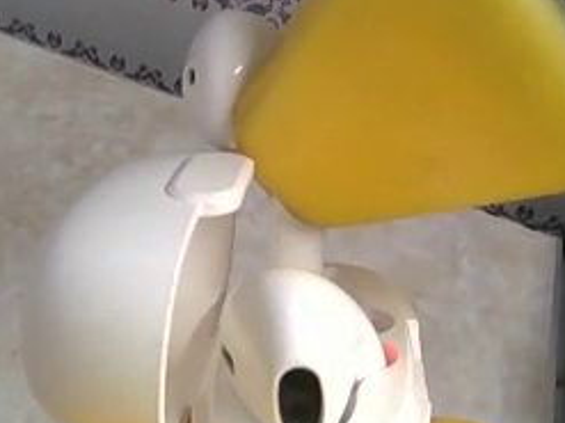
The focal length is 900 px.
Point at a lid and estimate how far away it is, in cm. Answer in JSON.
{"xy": [133, 266], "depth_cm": 7.2}
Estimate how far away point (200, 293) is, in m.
0.077
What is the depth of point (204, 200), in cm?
7.8
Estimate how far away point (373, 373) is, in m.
0.076
